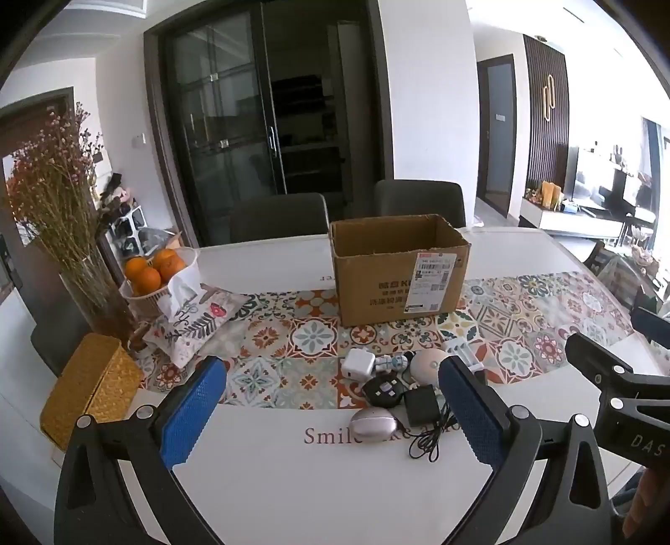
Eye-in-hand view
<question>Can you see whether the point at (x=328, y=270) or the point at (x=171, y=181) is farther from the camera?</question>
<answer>point at (x=171, y=181)</answer>
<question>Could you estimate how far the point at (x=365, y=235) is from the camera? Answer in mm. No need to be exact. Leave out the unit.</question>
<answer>521</answer>
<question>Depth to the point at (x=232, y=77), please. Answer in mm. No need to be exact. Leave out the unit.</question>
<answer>1170</answer>
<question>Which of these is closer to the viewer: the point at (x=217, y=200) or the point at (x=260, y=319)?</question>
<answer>point at (x=260, y=319)</answer>
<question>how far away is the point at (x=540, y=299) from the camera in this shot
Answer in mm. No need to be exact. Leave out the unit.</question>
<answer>470</answer>
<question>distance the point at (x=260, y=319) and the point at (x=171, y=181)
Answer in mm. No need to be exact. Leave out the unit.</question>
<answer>1601</answer>
